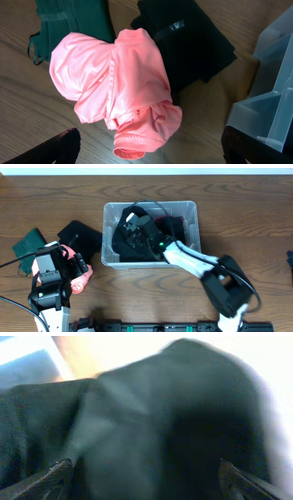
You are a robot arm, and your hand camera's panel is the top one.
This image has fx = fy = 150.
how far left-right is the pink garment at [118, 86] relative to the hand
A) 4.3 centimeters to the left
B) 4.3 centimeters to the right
A
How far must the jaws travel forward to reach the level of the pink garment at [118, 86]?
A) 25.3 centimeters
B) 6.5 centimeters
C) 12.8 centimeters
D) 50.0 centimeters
C
